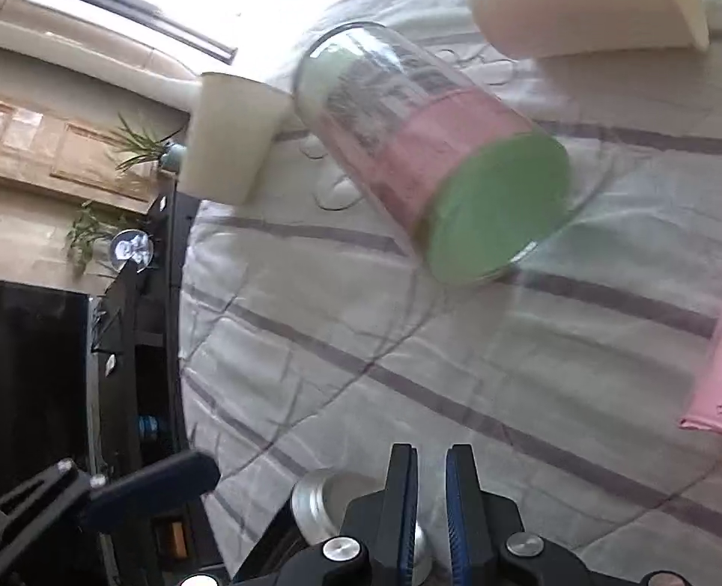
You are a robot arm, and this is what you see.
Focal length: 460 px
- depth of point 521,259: 177 mm.
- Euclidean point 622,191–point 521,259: 49 mm.
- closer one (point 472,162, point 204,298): Point 472,162.
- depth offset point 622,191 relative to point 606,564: 28 mm.
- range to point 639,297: 140 mm.
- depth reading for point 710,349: 118 mm.
